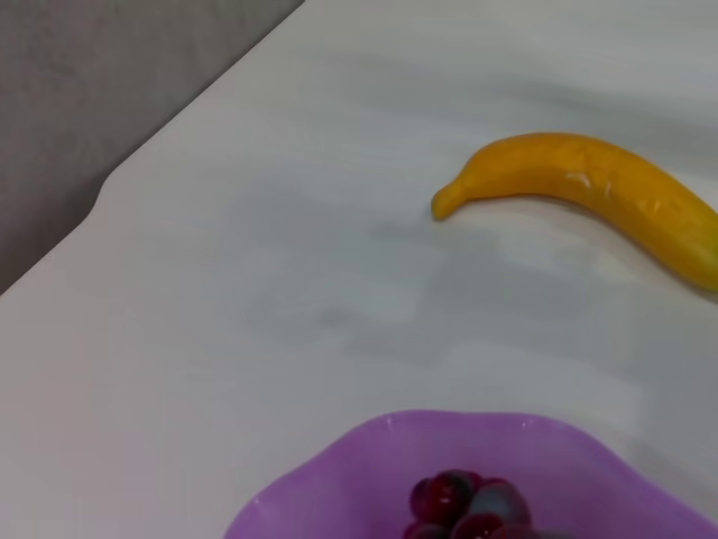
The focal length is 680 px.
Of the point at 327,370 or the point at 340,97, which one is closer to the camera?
the point at 327,370

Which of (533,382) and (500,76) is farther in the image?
(500,76)

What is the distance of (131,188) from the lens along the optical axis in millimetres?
517

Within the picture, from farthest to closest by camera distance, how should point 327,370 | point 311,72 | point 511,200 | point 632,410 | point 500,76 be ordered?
point 311,72
point 500,76
point 511,200
point 327,370
point 632,410

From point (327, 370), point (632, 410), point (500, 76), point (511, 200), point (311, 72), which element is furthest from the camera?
point (311, 72)

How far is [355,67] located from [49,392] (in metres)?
0.339

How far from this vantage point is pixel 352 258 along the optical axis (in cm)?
42.2

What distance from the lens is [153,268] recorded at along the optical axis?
0.455 m

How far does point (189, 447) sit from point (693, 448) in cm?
24.2

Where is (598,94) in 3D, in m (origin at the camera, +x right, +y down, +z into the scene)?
(0.170, -0.122, 0.475)

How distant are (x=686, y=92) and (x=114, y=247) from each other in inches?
15.88

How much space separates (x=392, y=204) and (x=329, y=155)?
0.076m

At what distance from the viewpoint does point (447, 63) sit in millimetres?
538

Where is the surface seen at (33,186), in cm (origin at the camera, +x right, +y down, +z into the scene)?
(-22.8, -6.1, 49.4)

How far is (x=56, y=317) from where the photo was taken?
0.445 meters

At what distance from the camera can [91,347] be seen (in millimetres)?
421

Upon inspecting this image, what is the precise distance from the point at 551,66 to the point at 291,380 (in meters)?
0.307

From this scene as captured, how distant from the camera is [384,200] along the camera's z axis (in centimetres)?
45.1

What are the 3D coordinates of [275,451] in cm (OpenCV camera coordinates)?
(-3.8, 9.1, 34.5)

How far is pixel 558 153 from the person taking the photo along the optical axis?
0.413 meters

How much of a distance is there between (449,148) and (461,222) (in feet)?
0.239

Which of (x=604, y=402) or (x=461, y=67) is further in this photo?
(x=461, y=67)

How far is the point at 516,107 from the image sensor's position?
1.590 ft
